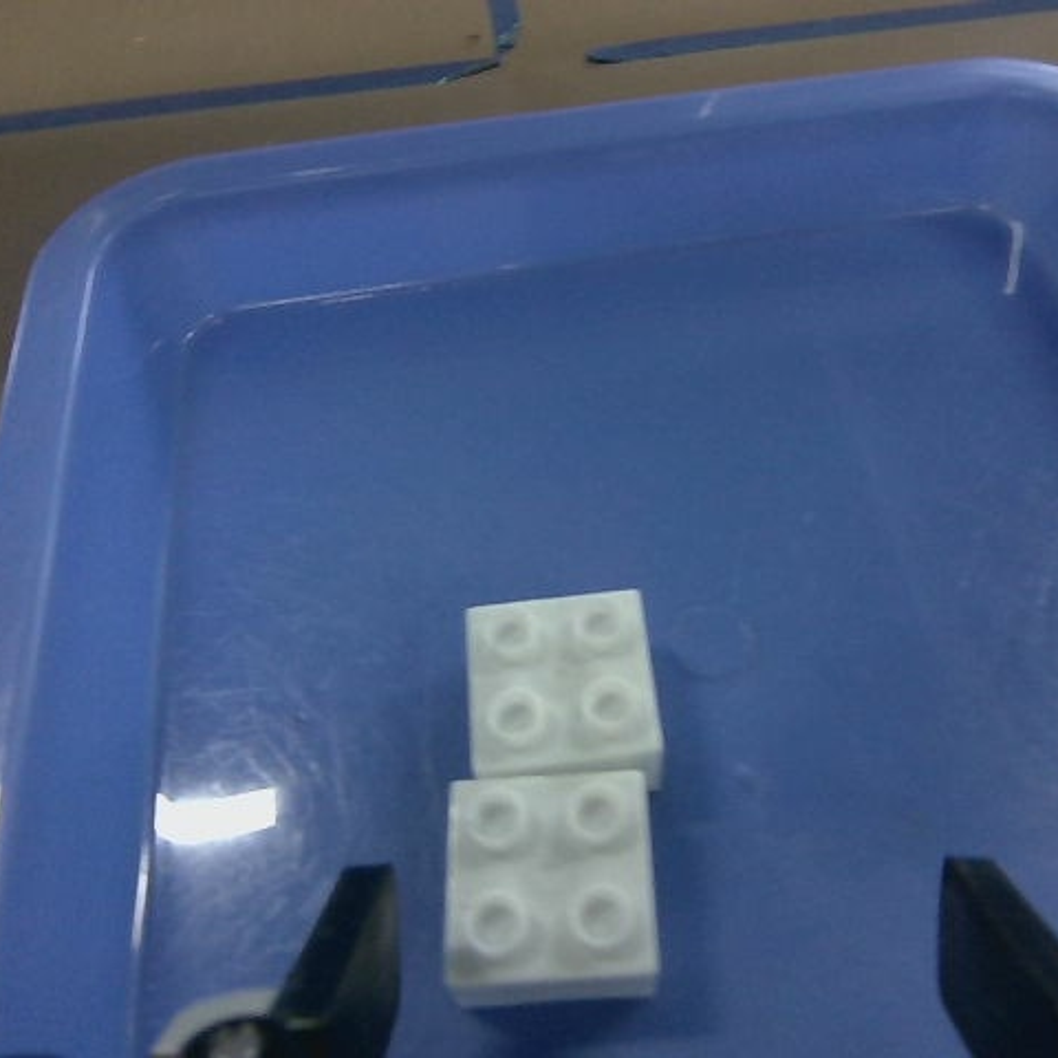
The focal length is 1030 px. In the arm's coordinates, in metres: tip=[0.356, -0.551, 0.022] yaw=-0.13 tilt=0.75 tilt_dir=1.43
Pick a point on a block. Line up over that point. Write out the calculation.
Block: pixel (552, 915)
Going straight down, the gripper lands at: (663, 898)
Offset right in the image ≈ -0.017 m
Offset up in the image ≈ -0.003 m
Image right, in the arm's axes = (cos(yaw), sin(yaw)) = (cos(-0.13), sin(-0.13)) = (0.992, -0.130)
Image up, in the arm's axes = (-sin(yaw), cos(yaw)) = (0.130, 0.992)
Move = offset right * image right + offset up * image up = -0.017 * (0.992, -0.130) + (-0.003) * (0.130, 0.992) = (-0.017, -0.001) m
Goal = tip + move = (0.356, -0.551) + (-0.017, -0.001) = (0.339, -0.552) m
Length of the move = sqrt((-0.017)^2 + (-0.001)^2) = 0.017 m
Lined up before moving (within 0.02 m)? 0.017 < 0.02, so yes
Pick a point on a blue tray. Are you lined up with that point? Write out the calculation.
Blue tray: pixel (884, 369)
Going straight down, the gripper lands at: (663, 898)
Offset right in the image ≈ 0.061 m
Offset up in the image ≈ 0.126 m
Image right, in the arm's axes = (cos(yaw), sin(yaw)) = (cos(-0.13), sin(-0.13)) = (0.992, -0.130)
Image up, in the arm's axes = (-sin(yaw), cos(yaw)) = (0.130, 0.992)
Move = offset right * image right + offset up * image up = 0.061 * (0.992, -0.130) + 0.126 * (0.130, 0.992) = (0.077, 0.117) m
Goal = tip + move = (0.356, -0.551) + (0.077, 0.117) = (0.433, -0.434) m
Length of the move = sqrt(0.077^2 + 0.117^2) = 0.140 m
Lined up (within 0.02 m)? 0.140 >= 0.02, so no
